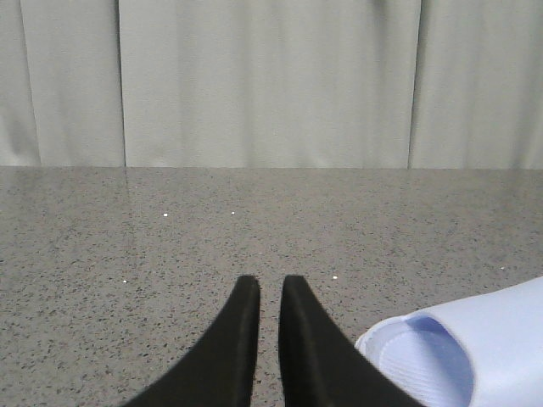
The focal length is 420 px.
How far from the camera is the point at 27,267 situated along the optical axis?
341mm

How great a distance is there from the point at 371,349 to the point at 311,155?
1.430 feet

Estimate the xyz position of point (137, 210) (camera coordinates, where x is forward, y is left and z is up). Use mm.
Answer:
(465, 150, -27)

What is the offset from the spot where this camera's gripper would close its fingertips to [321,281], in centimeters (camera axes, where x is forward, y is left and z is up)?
(21.4, -3.9, -4.2)

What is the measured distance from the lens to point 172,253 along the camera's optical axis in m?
0.370

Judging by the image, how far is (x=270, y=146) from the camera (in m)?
0.632

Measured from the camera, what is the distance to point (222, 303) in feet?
0.980

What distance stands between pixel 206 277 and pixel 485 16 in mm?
565

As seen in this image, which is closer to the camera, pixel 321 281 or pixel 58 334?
pixel 58 334

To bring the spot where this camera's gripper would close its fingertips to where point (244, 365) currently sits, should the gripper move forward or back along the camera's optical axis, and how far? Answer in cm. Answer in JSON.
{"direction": "back", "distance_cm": 4.4}

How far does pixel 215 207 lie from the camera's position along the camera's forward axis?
1.571 feet

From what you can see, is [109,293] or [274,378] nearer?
[274,378]

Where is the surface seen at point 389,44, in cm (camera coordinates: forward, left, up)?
(59.5, -16.5, 20.1)

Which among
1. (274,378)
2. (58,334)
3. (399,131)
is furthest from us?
(399,131)

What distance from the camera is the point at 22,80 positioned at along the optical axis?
1.814 ft

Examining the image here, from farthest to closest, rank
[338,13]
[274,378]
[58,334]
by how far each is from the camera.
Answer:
[338,13] > [58,334] > [274,378]

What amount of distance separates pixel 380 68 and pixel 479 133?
0.674 feet

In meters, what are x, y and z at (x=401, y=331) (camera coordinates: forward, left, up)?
(0.240, -0.074, -0.083)

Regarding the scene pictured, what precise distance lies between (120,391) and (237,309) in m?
0.169

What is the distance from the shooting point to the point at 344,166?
651 mm

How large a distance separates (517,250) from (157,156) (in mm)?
458

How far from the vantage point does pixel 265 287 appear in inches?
12.57

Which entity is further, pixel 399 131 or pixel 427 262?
pixel 399 131

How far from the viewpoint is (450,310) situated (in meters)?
0.223

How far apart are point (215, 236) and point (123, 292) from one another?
0.112 metres

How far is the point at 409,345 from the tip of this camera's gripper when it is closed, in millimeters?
149

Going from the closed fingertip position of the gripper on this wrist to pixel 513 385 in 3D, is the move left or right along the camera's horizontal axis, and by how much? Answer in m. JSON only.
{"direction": "right", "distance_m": 0.102}
